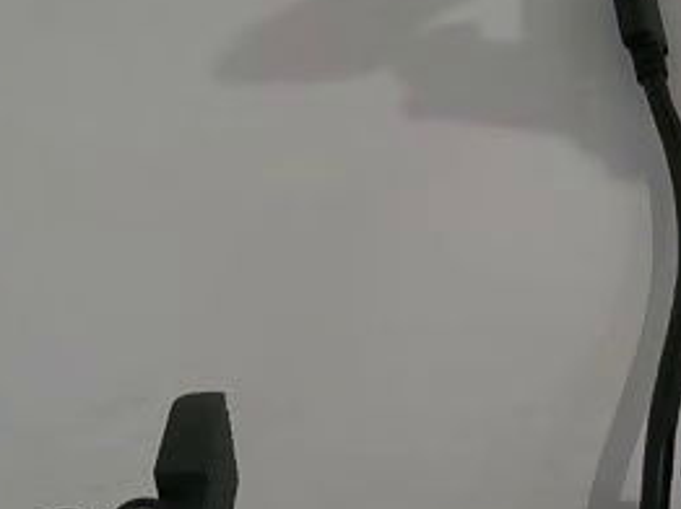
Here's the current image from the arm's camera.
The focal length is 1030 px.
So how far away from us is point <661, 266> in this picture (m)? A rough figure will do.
Somewhere near 0.23 meters.

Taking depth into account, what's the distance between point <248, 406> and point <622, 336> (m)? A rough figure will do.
approx 0.09 meters

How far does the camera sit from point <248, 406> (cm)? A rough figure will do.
The camera is 24 centimeters from point <248, 406>.

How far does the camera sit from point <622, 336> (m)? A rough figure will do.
That's 0.23 meters.

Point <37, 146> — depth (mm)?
About 302 millimeters from the camera.

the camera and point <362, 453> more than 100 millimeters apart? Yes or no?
Yes

